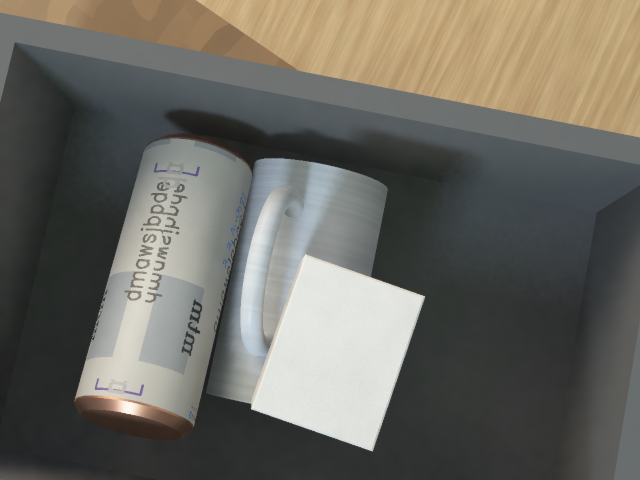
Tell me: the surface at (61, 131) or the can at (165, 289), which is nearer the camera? The can at (165, 289) is the nearer one.
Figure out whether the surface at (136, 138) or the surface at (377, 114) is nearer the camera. That would be the surface at (377, 114).
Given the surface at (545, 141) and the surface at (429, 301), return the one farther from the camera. Looks like the surface at (429, 301).
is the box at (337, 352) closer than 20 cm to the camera no
